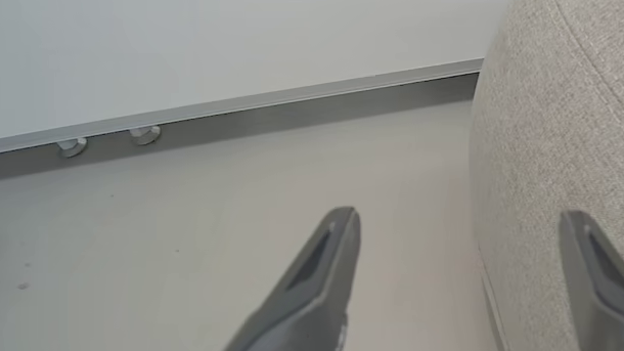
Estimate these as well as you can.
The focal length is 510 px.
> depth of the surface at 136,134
30 inches
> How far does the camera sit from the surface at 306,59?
25 inches
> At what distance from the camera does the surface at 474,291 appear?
19 inches
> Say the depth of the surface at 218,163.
28 inches
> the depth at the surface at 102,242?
27 inches
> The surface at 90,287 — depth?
25 inches
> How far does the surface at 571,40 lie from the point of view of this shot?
8 inches
